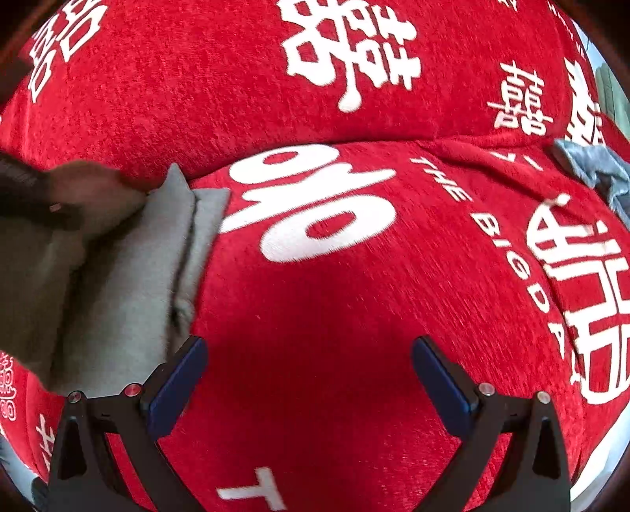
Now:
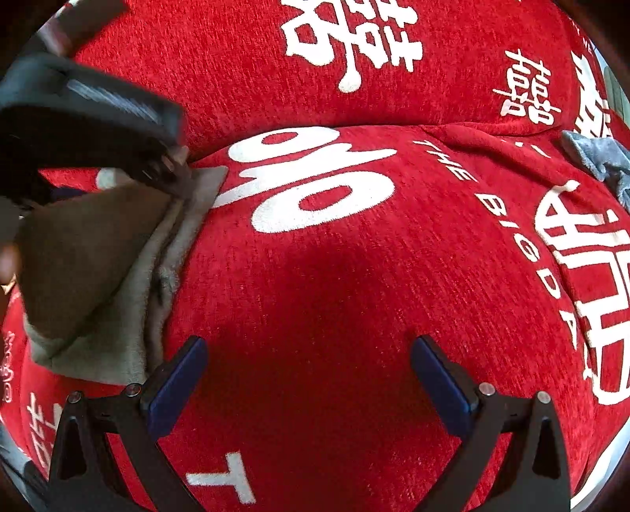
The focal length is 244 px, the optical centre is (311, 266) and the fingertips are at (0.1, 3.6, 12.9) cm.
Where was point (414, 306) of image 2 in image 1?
[416, 329]
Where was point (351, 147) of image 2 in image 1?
[351, 168]
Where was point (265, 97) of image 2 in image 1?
[266, 117]
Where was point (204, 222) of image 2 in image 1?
[212, 249]
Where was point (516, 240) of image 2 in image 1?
[509, 258]
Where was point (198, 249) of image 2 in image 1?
[210, 279]
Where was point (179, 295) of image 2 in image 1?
[195, 322]
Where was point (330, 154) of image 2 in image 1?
[332, 176]
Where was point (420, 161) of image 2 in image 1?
[419, 183]
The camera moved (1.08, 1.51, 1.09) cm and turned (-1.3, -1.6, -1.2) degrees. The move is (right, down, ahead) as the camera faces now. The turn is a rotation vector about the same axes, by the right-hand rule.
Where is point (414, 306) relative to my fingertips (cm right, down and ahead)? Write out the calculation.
Match in image 1: (416, 329)
Lens distortion: too large to triangulate
Estimated depth ≈ 11.6 cm
Right of the camera ≈ 5.3 cm
Down from the camera ≈ 2.1 cm
Offset = (right, down, depth) − fingertips = (5.3, 2.1, 11.6) − (0.1, 3.6, 12.9) = (5.2, -1.5, -1.3) cm
Between the fingers? no
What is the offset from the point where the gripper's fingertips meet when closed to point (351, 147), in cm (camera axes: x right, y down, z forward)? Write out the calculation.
Match in image 1: (351, 168)
Lens distortion: too large to triangulate
Estimated depth ≈ 23.8 cm
Right of the camera ≈ 4.4 cm
Down from the camera ≈ -12.8 cm
Offset = (right, down, depth) − fingertips = (4.4, -12.8, 23.8) − (0.1, 3.6, 12.9) = (4.3, -16.4, 10.9) cm
Between the fingers? no
